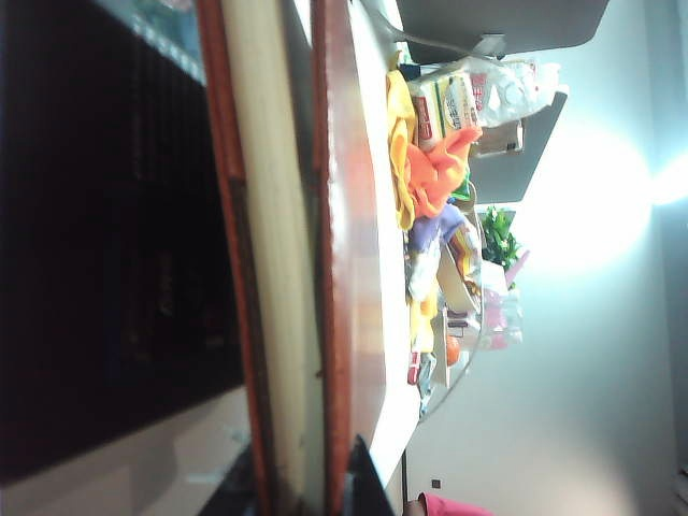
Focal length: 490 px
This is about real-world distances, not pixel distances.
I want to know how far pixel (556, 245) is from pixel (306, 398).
4.71 metres
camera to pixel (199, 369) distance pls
0.17 metres
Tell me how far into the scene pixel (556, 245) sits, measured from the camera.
4.41 metres
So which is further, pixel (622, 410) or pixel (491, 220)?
pixel (622, 410)
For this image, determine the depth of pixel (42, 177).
0.11 metres
